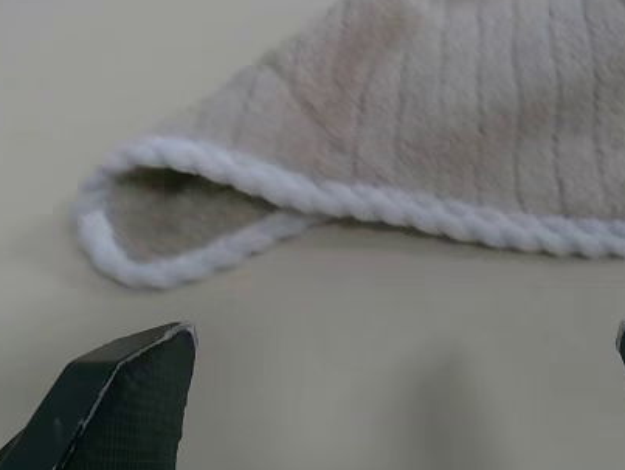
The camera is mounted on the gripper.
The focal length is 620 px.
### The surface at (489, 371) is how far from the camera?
14.0 cm

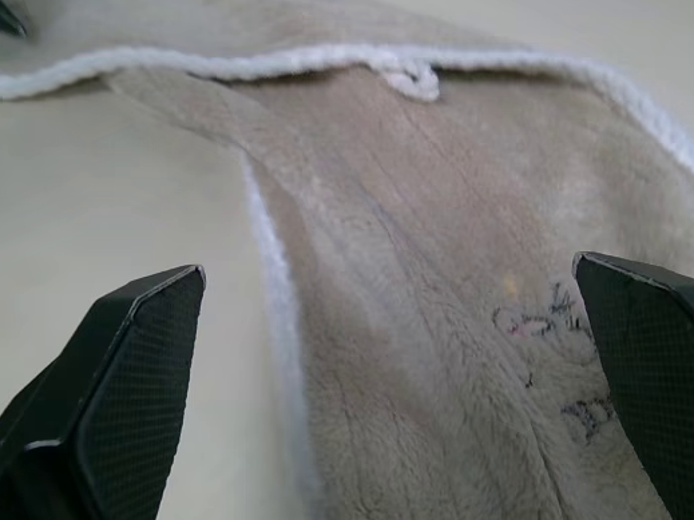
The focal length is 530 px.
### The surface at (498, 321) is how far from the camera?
15.4 cm

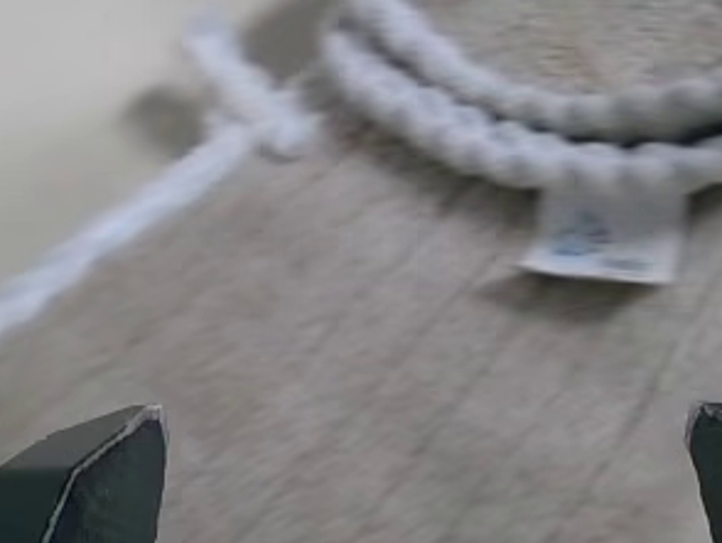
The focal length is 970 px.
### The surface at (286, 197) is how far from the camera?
17.0 cm

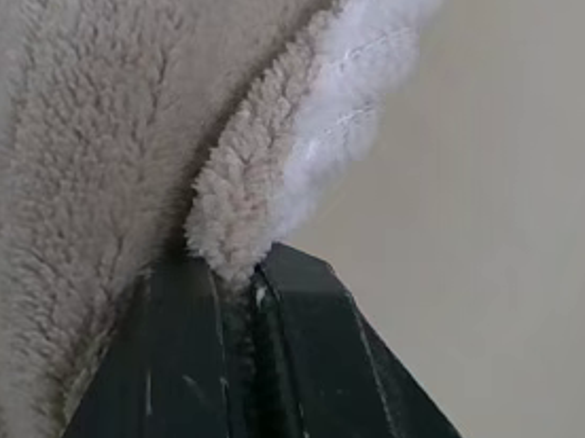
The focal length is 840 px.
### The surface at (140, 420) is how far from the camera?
6.3 cm

